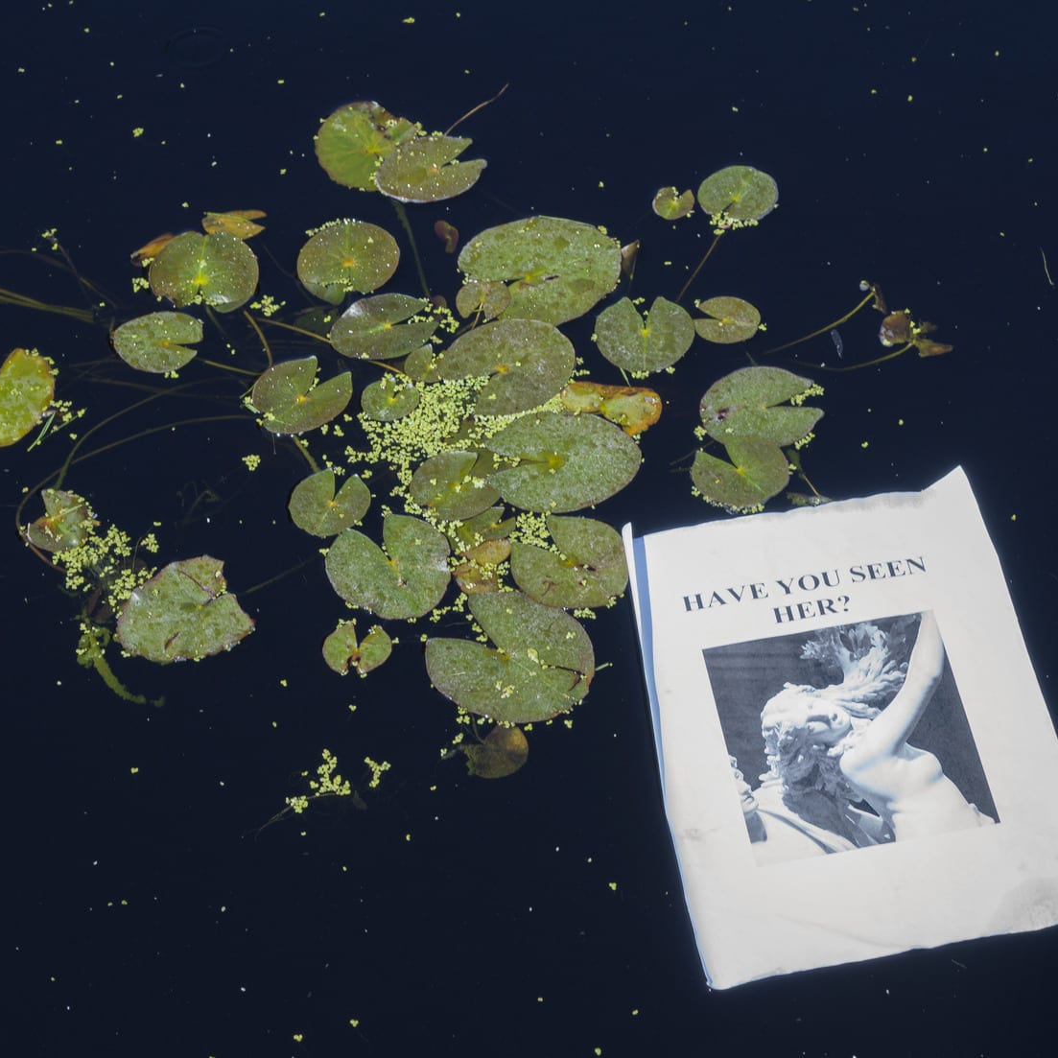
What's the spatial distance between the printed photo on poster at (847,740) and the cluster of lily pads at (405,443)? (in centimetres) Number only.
30.4
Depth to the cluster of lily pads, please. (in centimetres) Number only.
77.1
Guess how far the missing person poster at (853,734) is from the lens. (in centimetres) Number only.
72.7
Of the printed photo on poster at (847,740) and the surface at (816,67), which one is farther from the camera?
surface at (816,67)
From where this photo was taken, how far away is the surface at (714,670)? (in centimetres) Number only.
73.9
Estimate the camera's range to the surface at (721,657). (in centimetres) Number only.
74.2
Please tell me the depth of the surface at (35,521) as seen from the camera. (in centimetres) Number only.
75.7
